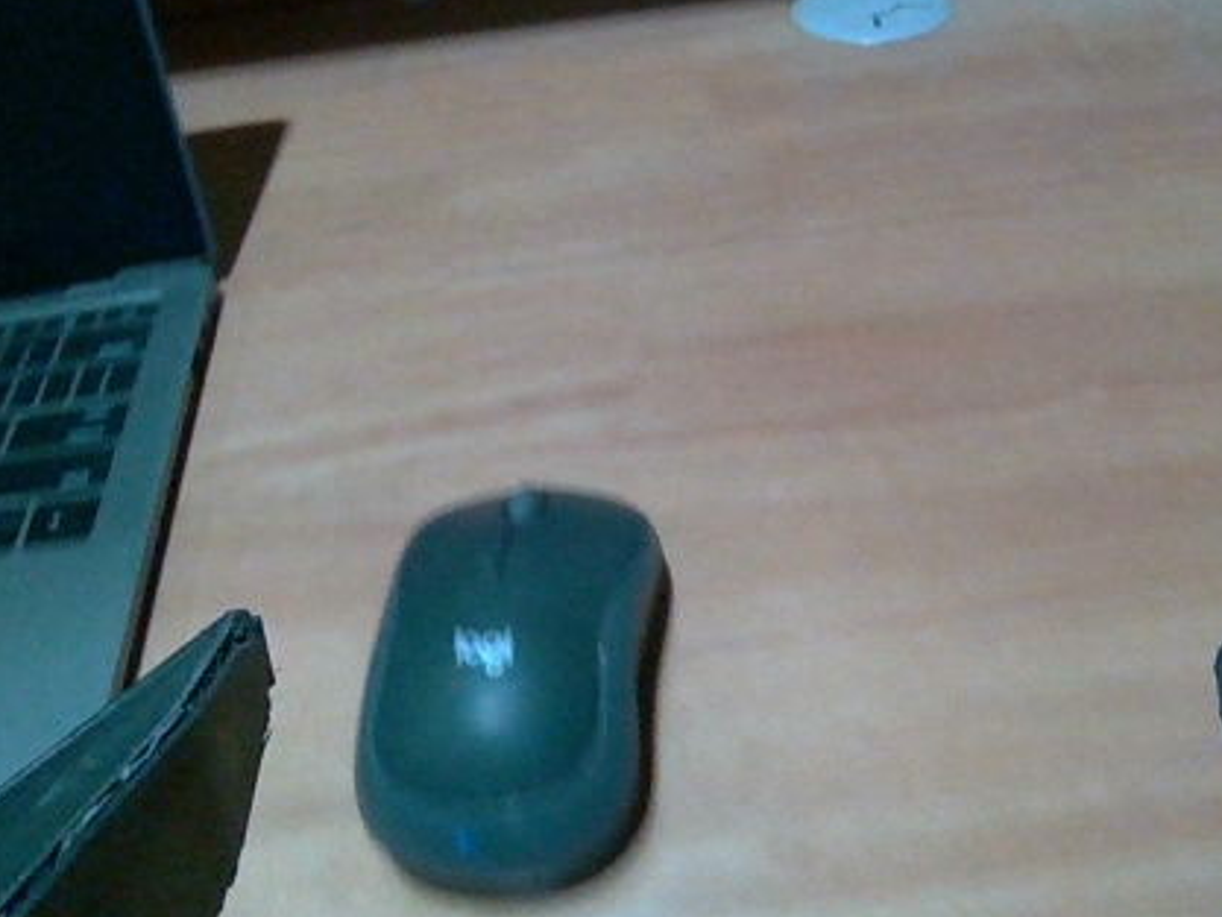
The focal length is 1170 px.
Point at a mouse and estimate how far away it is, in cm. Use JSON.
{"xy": [508, 692], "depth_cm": 22.0}
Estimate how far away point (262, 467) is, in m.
0.33
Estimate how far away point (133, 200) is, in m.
0.38
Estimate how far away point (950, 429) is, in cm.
31.2
